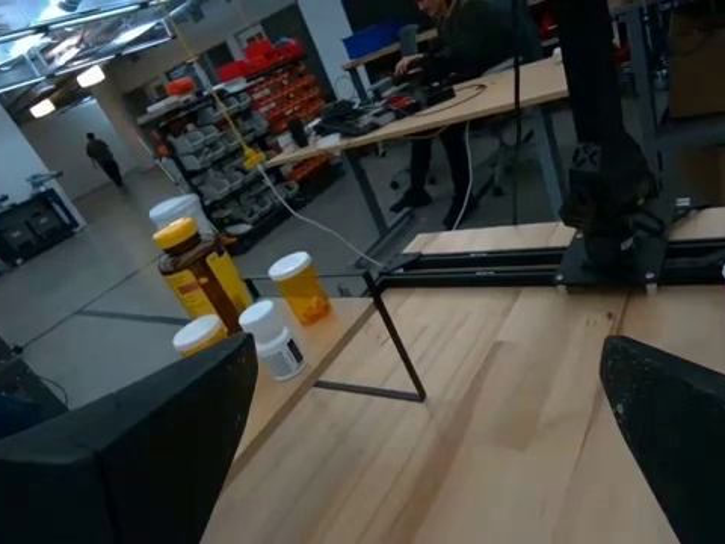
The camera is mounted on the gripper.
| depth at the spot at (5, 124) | 504 centimetres |
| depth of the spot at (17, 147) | 513 centimetres |
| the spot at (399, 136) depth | 234 centimetres |
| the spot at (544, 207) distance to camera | 274 centimetres |
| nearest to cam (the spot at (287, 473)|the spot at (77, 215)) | the spot at (287, 473) |
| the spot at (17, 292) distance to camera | 504 centimetres |
